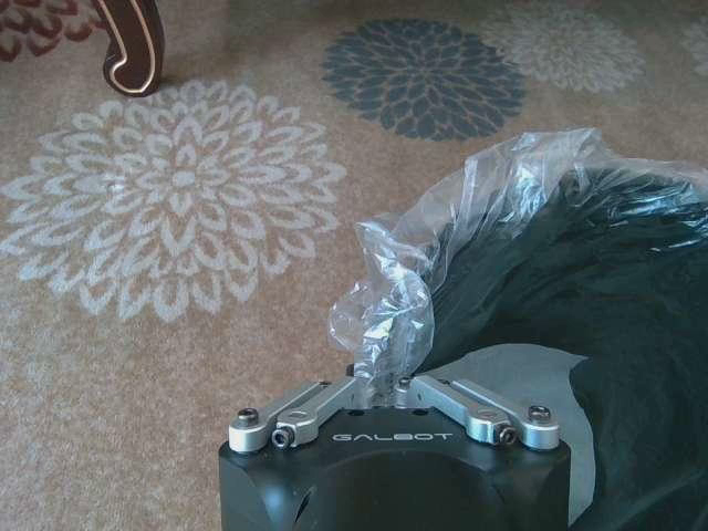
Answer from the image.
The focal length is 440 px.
The distance between the lens and the point at (x=496, y=74) is 81.7 cm.
The point at (x=253, y=156) has a depth from the camera of 64.8 cm.
In the depth comparison of the point at (x=187, y=85) and the point at (x=572, y=37), the closer one is the point at (x=187, y=85).
A straight line from the point at (x=121, y=344) to the point at (x=248, y=377) would be 14.6 cm long.
The range from the camera to the point at (x=121, y=344) is 47.5 cm.
The camera sees the point at (x=248, y=377) at a depth of 46.9 cm.
The Euclidean distance from the point at (x=253, y=156) to the point at (x=572, y=37) measures 74.3 cm.
The point at (x=347, y=214) sits 60.4 cm from the camera.
